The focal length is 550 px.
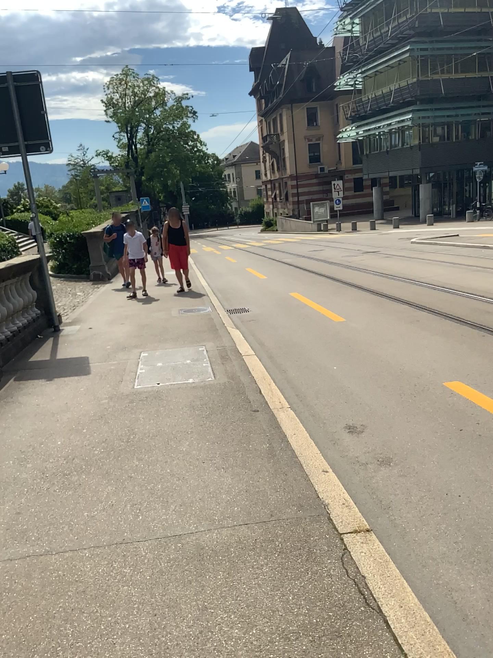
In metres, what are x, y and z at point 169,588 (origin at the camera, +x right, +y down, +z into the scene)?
(-0.30, 1.06, 2.19)

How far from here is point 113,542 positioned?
2.54 m

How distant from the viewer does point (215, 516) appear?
269 cm

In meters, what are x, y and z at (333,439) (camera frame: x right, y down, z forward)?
(0.60, 0.80, 3.74)

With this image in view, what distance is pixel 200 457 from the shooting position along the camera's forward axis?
338cm

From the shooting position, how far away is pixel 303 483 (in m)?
2.96

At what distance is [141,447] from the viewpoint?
360cm

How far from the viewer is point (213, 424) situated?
3912 millimetres

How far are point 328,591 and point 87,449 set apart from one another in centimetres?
205

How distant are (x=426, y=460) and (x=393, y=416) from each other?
0.74 metres

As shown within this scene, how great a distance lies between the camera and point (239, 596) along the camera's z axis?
211cm

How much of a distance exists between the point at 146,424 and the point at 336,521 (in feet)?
6.15

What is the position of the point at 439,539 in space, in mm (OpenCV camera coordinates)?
(880, 989, 2492)

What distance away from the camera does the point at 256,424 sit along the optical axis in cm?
383

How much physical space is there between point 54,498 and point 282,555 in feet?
4.49

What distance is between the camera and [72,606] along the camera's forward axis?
2137mm

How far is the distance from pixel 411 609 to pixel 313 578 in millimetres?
382
